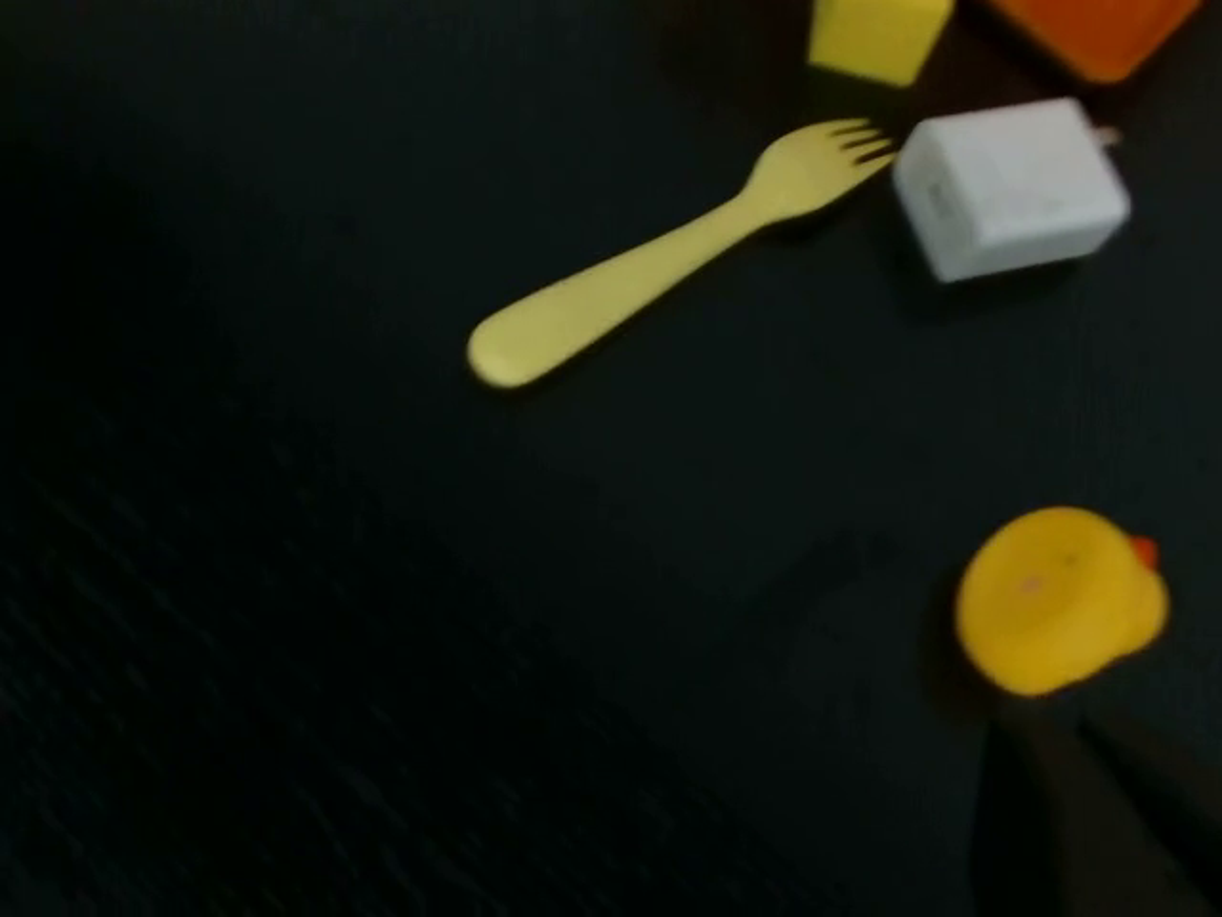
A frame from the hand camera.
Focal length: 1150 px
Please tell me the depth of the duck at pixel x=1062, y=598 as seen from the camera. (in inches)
11.8 inches
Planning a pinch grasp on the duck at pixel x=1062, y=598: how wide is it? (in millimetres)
51 millimetres
